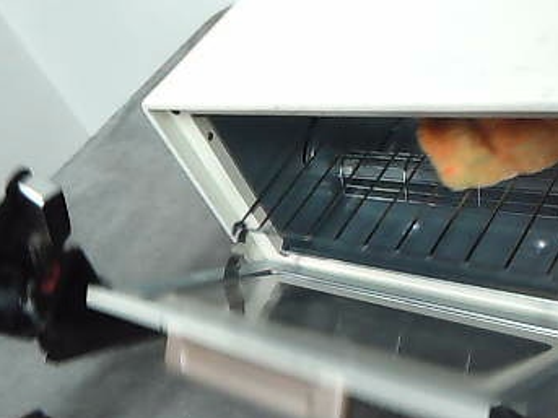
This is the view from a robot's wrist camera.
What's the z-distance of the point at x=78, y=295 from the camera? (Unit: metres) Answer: 0.479m
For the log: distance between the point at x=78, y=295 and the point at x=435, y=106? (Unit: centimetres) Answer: 26.5cm
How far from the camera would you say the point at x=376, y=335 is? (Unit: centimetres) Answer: 52.3cm
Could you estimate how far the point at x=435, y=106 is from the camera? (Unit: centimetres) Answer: 34.6cm
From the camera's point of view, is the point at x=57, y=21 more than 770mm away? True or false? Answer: true
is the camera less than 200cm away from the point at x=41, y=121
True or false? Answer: true
